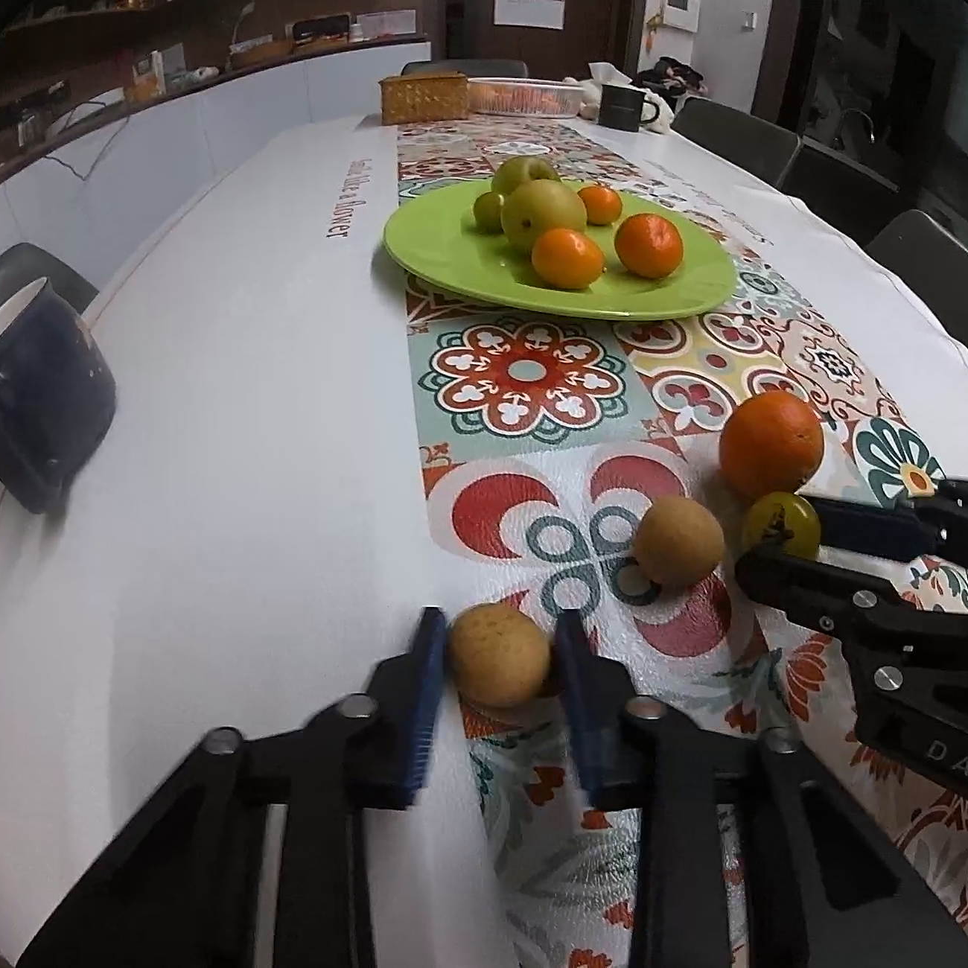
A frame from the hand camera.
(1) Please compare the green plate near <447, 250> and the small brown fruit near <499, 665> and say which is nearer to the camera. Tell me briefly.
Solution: The small brown fruit.
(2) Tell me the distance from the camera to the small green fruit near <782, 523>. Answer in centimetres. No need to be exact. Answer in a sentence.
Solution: The small green fruit near <782, 523> sits about 12 cm away.
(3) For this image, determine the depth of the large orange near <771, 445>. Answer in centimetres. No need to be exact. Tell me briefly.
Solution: Maybe 13 cm.
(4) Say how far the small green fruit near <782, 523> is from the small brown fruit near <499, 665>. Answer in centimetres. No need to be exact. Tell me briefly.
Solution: Close to 9 cm.
